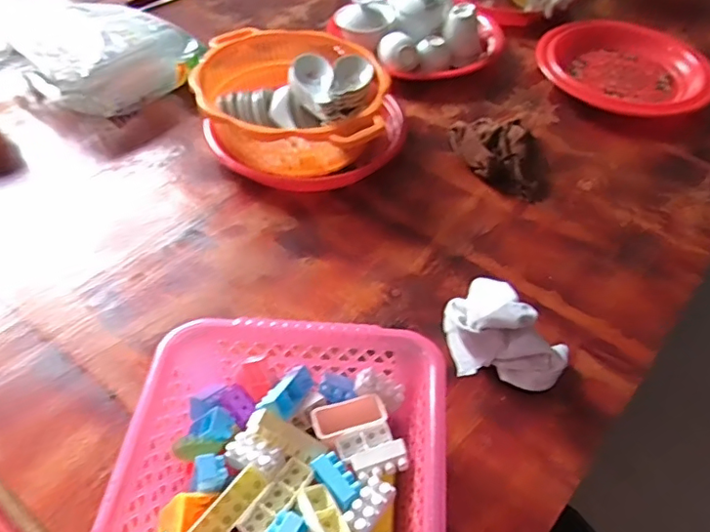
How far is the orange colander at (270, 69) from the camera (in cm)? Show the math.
Edges: (189, 87), (390, 87)
Real span ≈ 24.3 cm
Span in the image = 390 - 189 = 201 px
Focal length ≈ 570 px
Depth = focal length * real span / span in the image = 570 * 24.3 / 201 = 68.9 cm
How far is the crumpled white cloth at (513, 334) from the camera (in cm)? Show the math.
Edges: (448, 348), (568, 348)
Real span ≈ 10.8 cm
Span in the image = 568 - 448 = 120 px
Depth = focal length * real span / span in the image = 570 * 10.8 / 120 = 51.3 cm
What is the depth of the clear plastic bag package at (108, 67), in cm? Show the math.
Edges: (15, 30), (182, 85)
Real span ≈ 23.2 cm
Span in the image = sqrt((182 - 15)^2 + (85 - 30)^2) = 176 px
Depth = focal length * real span / span in the image = 570 * 23.2 / 176 = 75.1 cm
